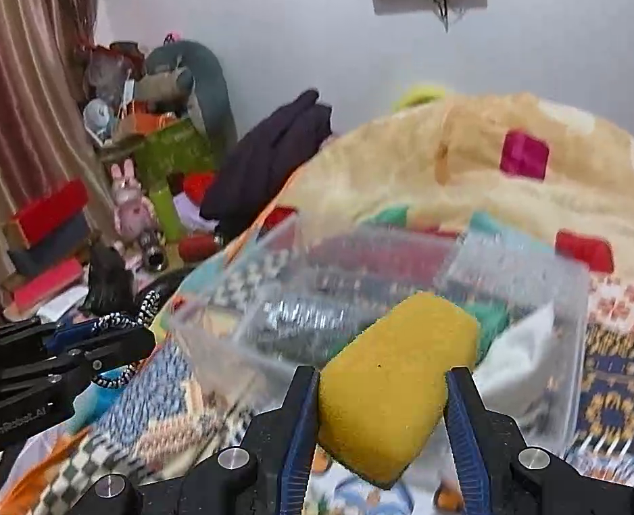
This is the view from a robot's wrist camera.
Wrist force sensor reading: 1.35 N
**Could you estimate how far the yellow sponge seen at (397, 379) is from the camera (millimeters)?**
That's 111 millimetres.

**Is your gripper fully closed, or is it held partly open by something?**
Partly open, around an object

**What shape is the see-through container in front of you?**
Rectangular

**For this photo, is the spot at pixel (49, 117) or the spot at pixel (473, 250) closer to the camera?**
Going with the spot at pixel (473, 250).

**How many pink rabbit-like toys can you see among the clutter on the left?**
One

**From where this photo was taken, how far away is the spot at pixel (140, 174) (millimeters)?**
It's roughly 1638 millimetres from the lens.

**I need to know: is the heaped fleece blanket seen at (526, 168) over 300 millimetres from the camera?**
Yes

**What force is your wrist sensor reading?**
1.35 N

